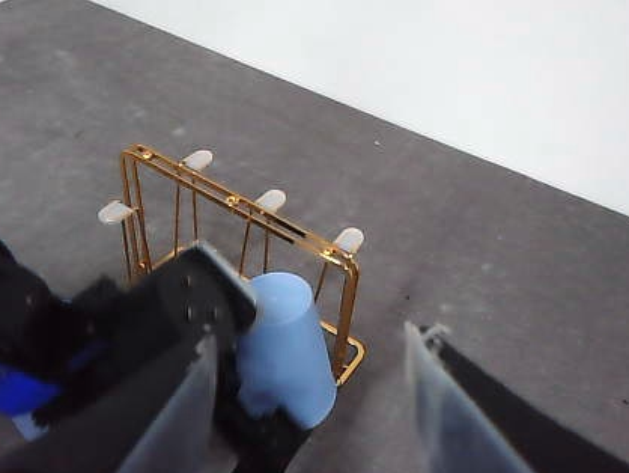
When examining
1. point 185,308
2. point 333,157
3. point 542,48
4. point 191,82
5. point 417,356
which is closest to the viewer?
point 417,356

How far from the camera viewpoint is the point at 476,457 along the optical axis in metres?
0.099

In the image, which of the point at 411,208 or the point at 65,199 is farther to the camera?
the point at 411,208

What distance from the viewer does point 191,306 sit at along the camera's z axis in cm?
34.4

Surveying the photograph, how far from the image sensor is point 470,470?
101 mm

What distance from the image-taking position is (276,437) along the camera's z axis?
418 mm

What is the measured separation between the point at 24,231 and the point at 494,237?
51.4 cm

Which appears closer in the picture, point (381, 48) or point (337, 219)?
point (337, 219)

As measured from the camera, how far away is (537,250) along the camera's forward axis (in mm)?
778

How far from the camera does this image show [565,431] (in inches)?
3.70

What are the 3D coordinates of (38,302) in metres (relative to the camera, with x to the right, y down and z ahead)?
(-0.137, 0.033, 0.343)

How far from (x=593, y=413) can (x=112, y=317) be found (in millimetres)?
473

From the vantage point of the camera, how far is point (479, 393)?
4.07 inches

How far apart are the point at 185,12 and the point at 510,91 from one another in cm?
48.3

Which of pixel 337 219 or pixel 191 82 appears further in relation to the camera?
pixel 191 82

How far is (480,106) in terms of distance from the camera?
0.857 meters

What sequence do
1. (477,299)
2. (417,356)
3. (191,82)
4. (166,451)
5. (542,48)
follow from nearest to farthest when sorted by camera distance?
(166,451) < (417,356) < (477,299) < (542,48) < (191,82)

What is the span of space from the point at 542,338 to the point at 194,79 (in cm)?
57.7

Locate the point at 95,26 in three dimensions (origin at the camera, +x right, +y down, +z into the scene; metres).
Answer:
(-0.329, -0.316, 1.018)

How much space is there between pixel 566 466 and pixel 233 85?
914mm

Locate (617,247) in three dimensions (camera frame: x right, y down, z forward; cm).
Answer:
(35.7, 1.3, 79.8)

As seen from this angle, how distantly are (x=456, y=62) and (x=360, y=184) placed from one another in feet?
0.639

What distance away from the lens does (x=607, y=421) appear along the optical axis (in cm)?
62.5
